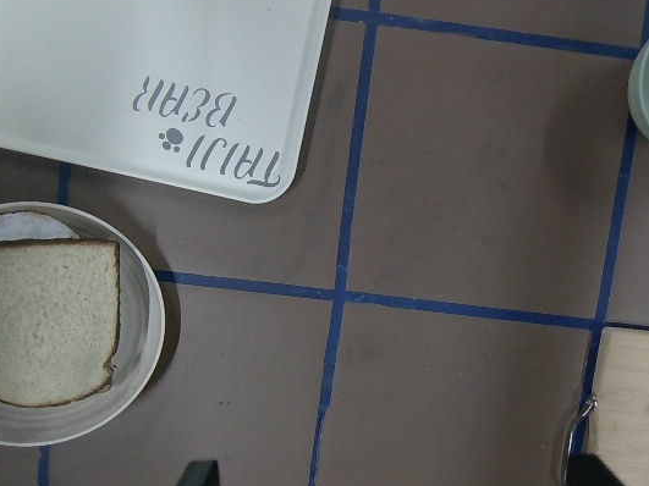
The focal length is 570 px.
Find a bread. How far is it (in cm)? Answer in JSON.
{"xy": [44, 298], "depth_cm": 46.9}
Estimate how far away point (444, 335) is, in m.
0.511
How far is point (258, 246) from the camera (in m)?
0.497
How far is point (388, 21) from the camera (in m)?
0.480
